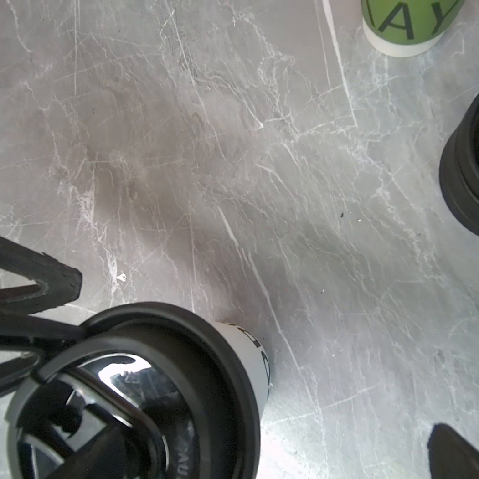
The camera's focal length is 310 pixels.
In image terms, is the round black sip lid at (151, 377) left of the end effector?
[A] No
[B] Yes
[B]
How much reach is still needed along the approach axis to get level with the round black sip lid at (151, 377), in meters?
0.013 meters.
